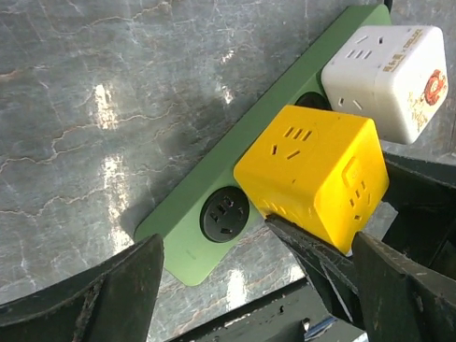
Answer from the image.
Would taping a card over the left half of the image leave the yellow cube at column 313, row 171 mostly uncovered? Answer: yes
Scanning the photo from top to bottom, which of the green power strip or the yellow cube at column 313, row 171 would you reach last? Answer: the green power strip
If the picture were rotated 90 degrees to the right, would the yellow cube at column 313, row 171 sit above or below the green power strip? Answer: below
